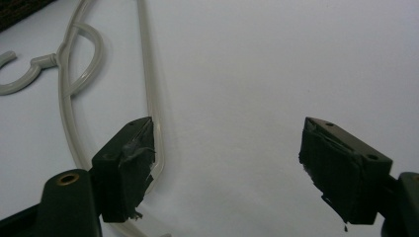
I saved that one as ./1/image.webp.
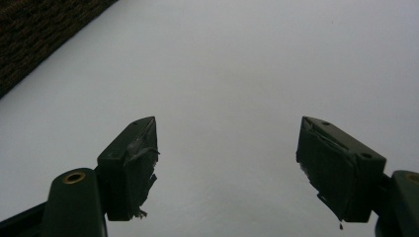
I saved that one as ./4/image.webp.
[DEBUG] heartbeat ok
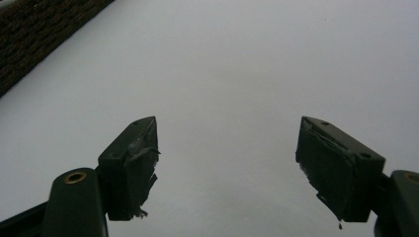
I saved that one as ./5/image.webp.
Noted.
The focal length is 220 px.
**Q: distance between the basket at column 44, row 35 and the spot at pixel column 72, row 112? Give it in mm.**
Roughly 140 millimetres.

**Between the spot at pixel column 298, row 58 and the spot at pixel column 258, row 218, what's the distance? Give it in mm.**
~166 millimetres

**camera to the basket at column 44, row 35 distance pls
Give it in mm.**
Depth: 298 millimetres.

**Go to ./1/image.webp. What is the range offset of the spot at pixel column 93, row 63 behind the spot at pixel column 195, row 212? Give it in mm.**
82 millimetres farther.

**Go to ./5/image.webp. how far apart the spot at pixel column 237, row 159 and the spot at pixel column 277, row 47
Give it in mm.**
Somewhere around 140 millimetres.

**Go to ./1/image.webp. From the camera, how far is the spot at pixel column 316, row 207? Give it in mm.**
Roughly 159 millimetres from the viewpoint.

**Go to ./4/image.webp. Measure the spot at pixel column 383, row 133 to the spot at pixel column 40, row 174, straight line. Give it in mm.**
They're about 313 millimetres apart.

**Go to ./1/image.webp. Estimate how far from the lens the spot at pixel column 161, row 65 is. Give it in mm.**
The depth is 239 millimetres.

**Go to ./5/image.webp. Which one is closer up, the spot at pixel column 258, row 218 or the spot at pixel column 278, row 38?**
The spot at pixel column 258, row 218 is nearer the lens.

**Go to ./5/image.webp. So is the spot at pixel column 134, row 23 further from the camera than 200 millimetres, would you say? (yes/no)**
yes

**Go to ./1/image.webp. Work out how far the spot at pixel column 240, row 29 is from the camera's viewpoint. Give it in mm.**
The depth is 266 millimetres.

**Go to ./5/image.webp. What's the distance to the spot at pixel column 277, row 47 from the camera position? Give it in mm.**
Depth: 243 millimetres.

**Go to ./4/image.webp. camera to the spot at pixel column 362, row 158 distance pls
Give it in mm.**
Roughly 64 millimetres from the viewpoint.

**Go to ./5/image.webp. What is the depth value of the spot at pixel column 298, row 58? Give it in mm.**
230 millimetres or so.

